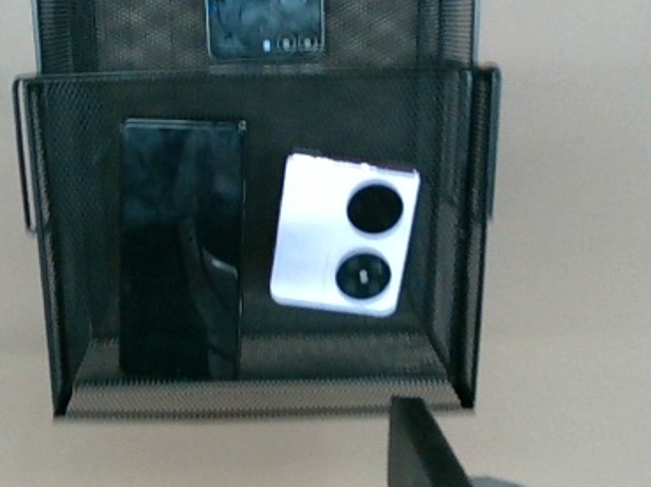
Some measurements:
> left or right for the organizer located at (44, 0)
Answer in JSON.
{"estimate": "left"}
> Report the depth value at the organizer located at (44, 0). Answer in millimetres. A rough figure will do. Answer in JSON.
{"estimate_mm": 390}
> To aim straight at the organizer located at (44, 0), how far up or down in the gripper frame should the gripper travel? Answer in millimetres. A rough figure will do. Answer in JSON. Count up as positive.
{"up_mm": 125}
